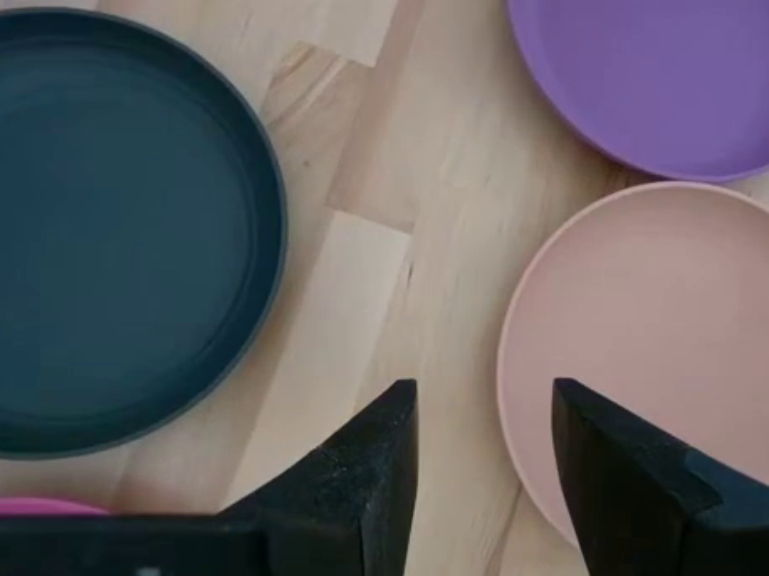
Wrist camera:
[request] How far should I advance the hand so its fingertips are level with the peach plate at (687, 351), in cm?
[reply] Approximately 16.7 cm
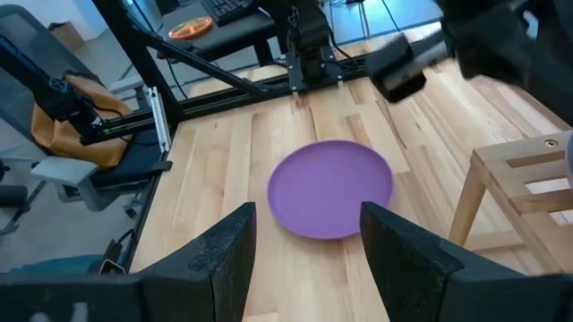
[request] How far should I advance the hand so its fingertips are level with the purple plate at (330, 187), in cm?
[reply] Approximately 33.7 cm
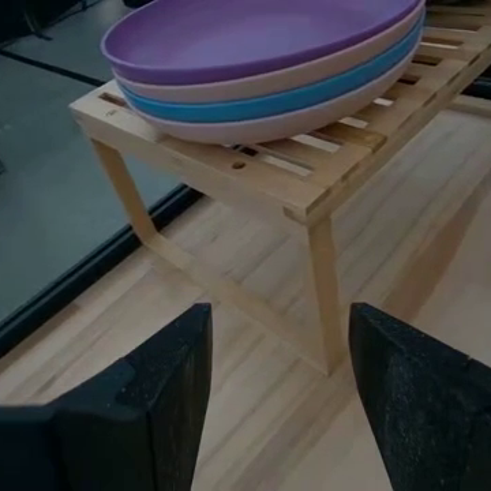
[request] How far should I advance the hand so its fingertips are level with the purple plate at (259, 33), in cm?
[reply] Approximately 26.1 cm
